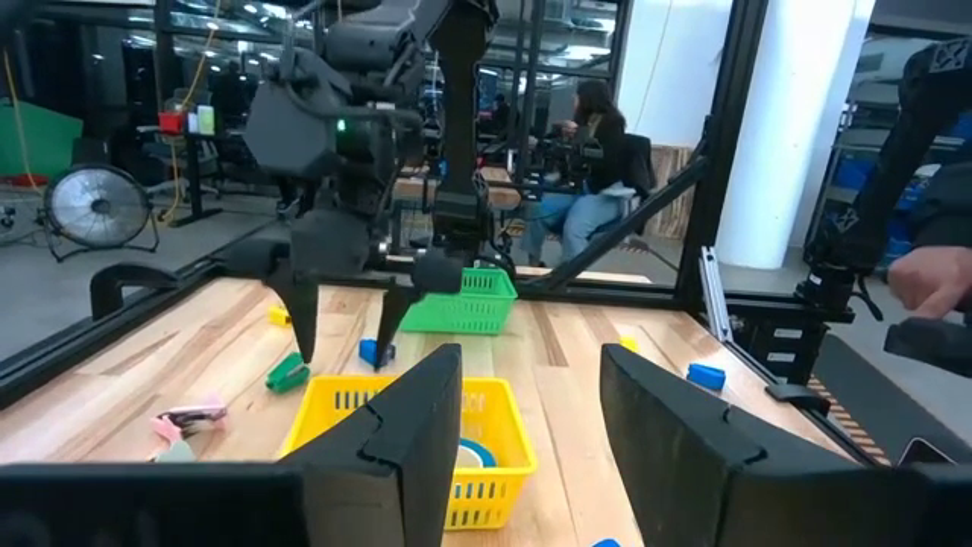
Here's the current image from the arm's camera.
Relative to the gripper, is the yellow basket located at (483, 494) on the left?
yes
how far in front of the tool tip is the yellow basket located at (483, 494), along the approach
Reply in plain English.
The remaining forward travel before the fingers are even with the yellow basket located at (483, 494) is 0.141 m.
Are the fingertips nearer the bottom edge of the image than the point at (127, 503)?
No.
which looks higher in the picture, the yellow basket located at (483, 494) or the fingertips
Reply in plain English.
In the picture, the fingertips appear higher than the yellow basket located at (483, 494).
